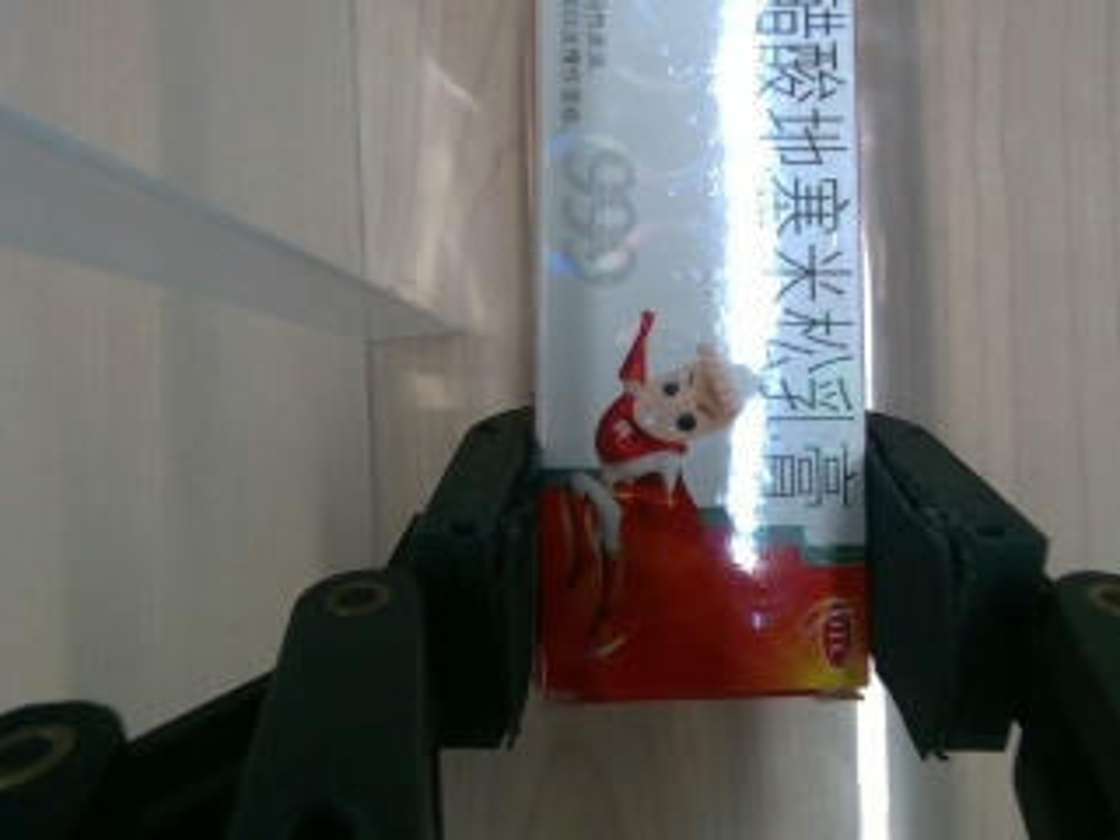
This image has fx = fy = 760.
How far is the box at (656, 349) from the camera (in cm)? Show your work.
Actual size ≈ 3.9 cm
Edge pixels: (540, 349), (862, 349)
Apparent size = 862 - 540 = 322 px
Depth = focal length * actual size / apparent size = 760 * 3.9 / 322 = 9.2 cm
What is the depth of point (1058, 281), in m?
0.117
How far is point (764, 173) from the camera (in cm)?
9.3
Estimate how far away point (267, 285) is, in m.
0.124
